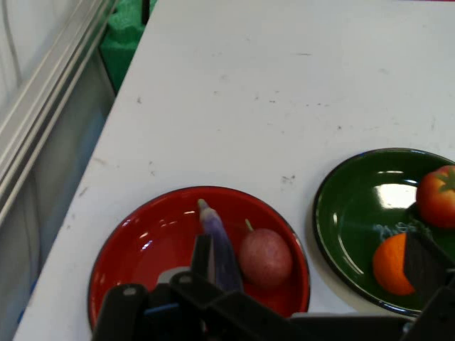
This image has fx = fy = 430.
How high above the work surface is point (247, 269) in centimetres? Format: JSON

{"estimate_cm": 4.0}

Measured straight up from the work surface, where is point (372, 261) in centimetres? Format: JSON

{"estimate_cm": 0.0}

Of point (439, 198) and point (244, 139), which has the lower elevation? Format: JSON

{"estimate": "point (244, 139)"}

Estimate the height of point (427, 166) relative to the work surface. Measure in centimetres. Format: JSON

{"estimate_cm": 2.0}

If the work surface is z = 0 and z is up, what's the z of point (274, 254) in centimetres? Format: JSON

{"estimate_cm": 5.2}

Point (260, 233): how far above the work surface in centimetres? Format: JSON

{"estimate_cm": 5.0}

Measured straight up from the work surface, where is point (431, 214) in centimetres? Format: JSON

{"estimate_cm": 3.2}

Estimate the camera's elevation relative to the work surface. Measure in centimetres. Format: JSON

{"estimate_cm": 48.2}

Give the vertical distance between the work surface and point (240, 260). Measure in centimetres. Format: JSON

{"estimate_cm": 3.8}

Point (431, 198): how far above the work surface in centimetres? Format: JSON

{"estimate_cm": 4.7}

